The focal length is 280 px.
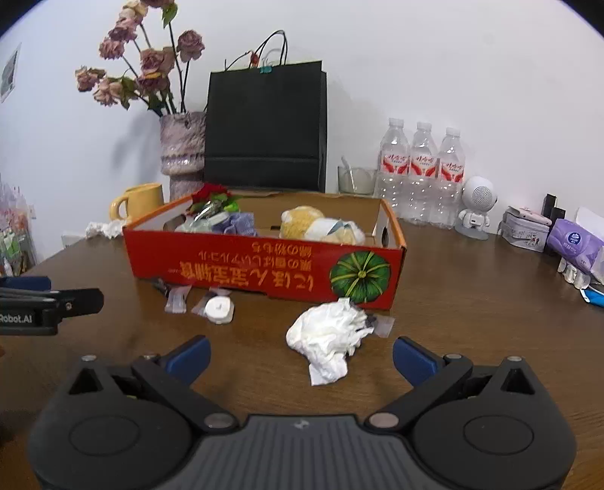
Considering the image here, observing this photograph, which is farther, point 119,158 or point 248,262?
point 119,158

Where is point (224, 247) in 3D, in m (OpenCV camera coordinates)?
(-0.081, -0.025, 0.283)

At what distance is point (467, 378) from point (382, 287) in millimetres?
200

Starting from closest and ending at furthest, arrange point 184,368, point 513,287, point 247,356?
point 184,368 < point 247,356 < point 513,287

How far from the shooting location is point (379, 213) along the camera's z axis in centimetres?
46.3

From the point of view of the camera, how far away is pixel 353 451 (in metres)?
0.046

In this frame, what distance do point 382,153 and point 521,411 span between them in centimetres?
57.6

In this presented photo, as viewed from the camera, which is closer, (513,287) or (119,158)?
(513,287)

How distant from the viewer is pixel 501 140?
48.1 centimetres

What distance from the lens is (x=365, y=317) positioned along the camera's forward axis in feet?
0.756

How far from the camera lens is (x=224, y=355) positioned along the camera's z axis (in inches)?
8.82

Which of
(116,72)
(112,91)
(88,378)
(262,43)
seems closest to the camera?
(88,378)

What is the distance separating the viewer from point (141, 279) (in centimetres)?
33.3

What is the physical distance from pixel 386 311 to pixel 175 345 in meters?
0.214

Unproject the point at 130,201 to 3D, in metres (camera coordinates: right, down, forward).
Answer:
(-0.386, -0.158, 0.530)

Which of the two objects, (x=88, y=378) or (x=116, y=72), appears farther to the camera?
(x=116, y=72)

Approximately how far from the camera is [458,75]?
1.459 ft

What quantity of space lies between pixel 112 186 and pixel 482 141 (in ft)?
3.699

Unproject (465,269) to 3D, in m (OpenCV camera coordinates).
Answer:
(0.256, -0.003, 0.387)

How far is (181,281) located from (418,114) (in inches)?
22.85

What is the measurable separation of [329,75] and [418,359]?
0.640m

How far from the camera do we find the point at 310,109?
468 millimetres

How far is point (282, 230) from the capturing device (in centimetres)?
39.8
